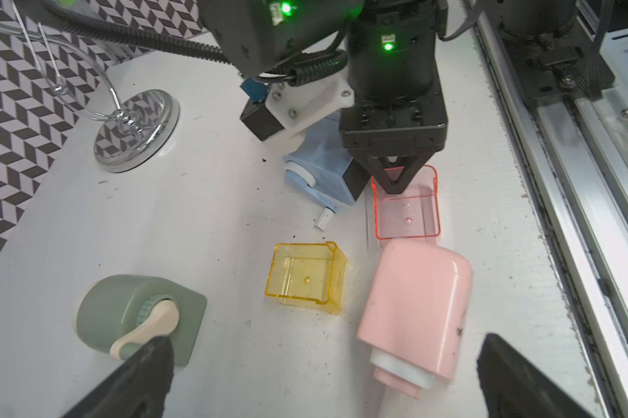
Question: I need to line up with the pink sharpener located at x=416, y=308. How far sideways in cm? Tell me briefly.
Answer: Estimate: 6.0 centimeters to the right.

Question: what's the forward distance to the pink sharpener located at x=416, y=308 from the fingertips along the gripper's axis
I need it in cm. Tell me briefly.
Answer: Approximately 6.0 centimeters.

